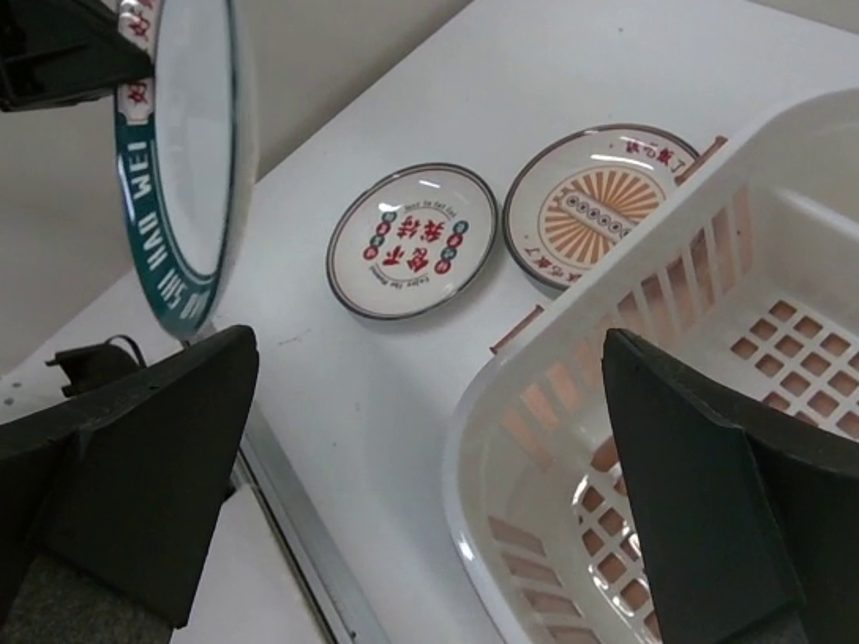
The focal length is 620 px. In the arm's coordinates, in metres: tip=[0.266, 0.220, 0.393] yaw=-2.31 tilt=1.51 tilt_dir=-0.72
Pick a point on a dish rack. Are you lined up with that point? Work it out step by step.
Dish rack: at (787, 273)
Spot straight below the gripper: (635, 583)
Gap right in the image: about 0.153 m
Gap up in the image: about 0.200 m
Image right, in the arm's axes = (cos(yaw), sin(yaw)) = (cos(-2.31), sin(-2.31)) = (-0.674, -0.739)
Image up, in the arm's axes = (-sin(yaw), cos(yaw)) = (0.739, -0.674)
Move = gap right * image right + gap up * image up = 0.153 * (-0.674, -0.739) + 0.200 * (0.739, -0.674) = (0.045, -0.248) m
New position = tip + move = (0.266, 0.220) + (0.045, -0.248) = (0.311, -0.028) m
Length of the move = sqrt(0.045^2 + (-0.248)^2) = 0.252 m
Lined up (within 0.02 m)? 0.252 >= 0.02, so no
